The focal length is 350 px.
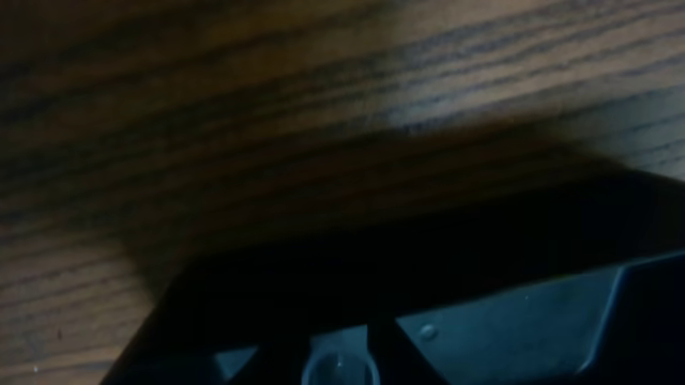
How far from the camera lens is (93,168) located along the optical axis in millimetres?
92

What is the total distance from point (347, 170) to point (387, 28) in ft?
0.128

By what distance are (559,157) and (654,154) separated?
0.038 meters

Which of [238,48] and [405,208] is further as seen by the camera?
[405,208]

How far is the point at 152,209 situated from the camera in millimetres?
99

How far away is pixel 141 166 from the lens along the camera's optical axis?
93 millimetres

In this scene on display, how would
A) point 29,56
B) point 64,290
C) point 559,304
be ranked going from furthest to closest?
point 559,304, point 64,290, point 29,56

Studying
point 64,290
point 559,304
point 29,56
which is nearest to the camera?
point 29,56

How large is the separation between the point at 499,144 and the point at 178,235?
0.331 ft

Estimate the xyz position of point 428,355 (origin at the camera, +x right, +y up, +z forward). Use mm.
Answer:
(39, -67, 143)

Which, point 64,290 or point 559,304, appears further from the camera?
point 559,304

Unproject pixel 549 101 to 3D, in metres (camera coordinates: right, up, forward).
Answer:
(0.063, 0.027, 0.102)

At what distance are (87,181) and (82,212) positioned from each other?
1.0 cm

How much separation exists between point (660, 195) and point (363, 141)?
3.33 inches

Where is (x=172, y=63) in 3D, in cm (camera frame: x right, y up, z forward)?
(-3.9, 3.1, 8.3)

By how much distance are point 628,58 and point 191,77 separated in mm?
123

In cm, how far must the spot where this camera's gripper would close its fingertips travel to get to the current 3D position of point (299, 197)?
3.7

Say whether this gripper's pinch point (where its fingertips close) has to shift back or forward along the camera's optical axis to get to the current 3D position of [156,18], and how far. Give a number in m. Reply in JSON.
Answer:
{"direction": "back", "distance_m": 0.018}

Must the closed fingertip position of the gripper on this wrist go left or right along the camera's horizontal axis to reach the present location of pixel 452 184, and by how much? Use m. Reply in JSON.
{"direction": "right", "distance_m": 0.036}

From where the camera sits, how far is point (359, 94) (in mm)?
92

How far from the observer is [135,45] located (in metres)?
0.080

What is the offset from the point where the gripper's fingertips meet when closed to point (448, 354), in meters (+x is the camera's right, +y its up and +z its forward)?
(0.048, -0.032, 0.049)

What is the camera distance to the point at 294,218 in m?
0.106

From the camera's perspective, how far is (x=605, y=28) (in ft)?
0.316

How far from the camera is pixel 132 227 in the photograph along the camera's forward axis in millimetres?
101

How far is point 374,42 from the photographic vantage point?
0.287 feet

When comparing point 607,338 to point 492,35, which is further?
point 607,338
